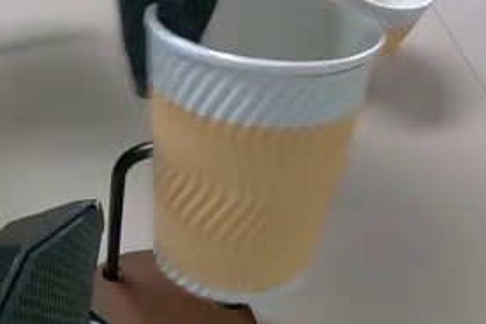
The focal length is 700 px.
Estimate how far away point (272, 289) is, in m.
0.237
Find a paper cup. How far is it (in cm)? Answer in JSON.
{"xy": [256, 104], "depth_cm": 18.8}
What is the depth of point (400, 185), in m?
0.438
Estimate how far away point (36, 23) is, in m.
0.449
